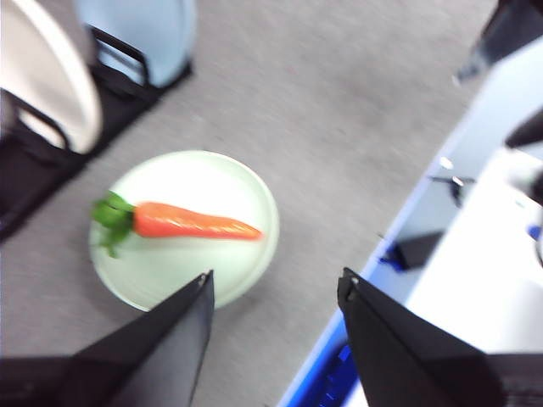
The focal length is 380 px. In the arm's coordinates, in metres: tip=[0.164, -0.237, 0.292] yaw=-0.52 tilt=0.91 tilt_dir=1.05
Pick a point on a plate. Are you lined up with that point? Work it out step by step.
Plate: at (187, 263)
Going straight down, the gripper lands at: (279, 385)
Offset right in the picture ≈ -0.102 m
Offset up in the picture ≈ 0.124 m
Picture right, in the arm's axes = (cos(yaw), sin(yaw)) = (cos(-0.52), sin(-0.52)) = (0.868, -0.497)
Picture up, in the arm's axes = (-sin(yaw), cos(yaw)) = (0.497, 0.868)
Move = offset right × picture right + offset up × picture up = -0.102 × (0.868, -0.497) + 0.124 × (0.497, 0.868) = (-0.027, 0.158) m
Target = tip + move = (0.164, -0.237) + (-0.027, 0.158) = (0.137, -0.079) m
Distance to move = √((-0.027)² + 0.158²) = 0.160 m
Lined up (within 0.02 m)? 0.160 ≥ 0.02, so no
